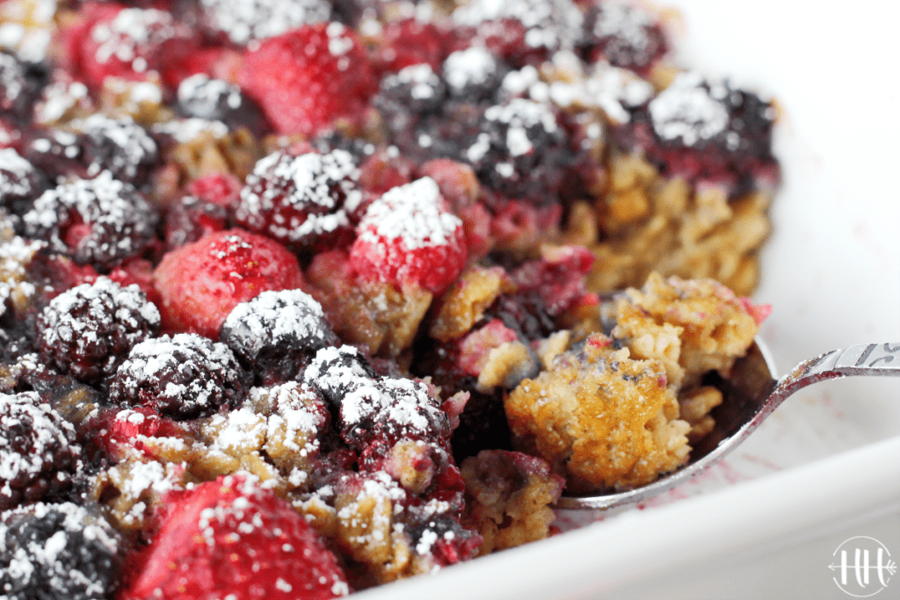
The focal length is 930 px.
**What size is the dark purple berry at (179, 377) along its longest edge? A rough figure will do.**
2 centimeters

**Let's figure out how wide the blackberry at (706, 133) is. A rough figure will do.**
2 centimeters

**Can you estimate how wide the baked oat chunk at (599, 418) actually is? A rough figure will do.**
3 centimeters

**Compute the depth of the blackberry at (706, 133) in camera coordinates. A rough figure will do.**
19 centimeters

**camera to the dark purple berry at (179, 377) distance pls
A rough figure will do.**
13 centimeters

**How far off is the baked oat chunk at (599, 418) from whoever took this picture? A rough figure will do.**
14 centimeters

